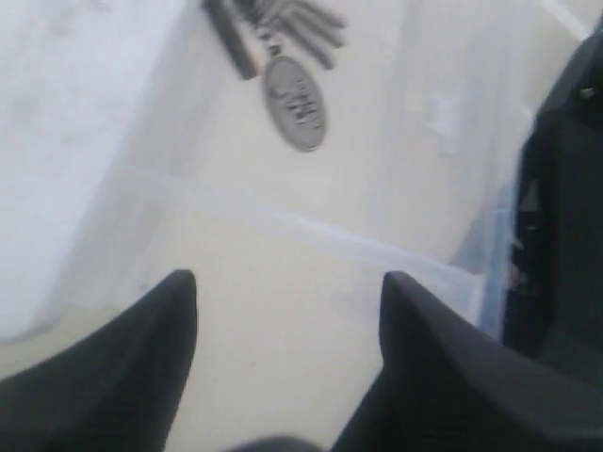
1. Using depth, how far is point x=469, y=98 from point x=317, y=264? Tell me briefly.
As the crow flies, point x=469, y=98 to point x=317, y=264 is 19.5 centimeters.
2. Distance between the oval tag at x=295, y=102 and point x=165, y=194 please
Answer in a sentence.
Measured in 3D, the distance from the oval tag at x=295, y=102 to point x=165, y=194 is 11.9 centimeters.
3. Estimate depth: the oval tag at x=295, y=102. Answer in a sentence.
As far as I can tell, the oval tag at x=295, y=102 is 35.1 centimeters from the camera.
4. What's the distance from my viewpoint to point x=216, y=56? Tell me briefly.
The camera sees point x=216, y=56 at a depth of 34.2 centimeters.
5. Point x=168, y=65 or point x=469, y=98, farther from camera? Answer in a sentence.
Measured from the camera, the farther of point x=168, y=65 and point x=469, y=98 is point x=469, y=98.
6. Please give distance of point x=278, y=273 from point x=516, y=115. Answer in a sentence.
Measured in 3D, the distance from point x=278, y=273 to point x=516, y=115 is 24.9 centimeters.
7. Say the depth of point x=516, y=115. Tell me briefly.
The camera is separated from point x=516, y=115 by 40.2 centimeters.
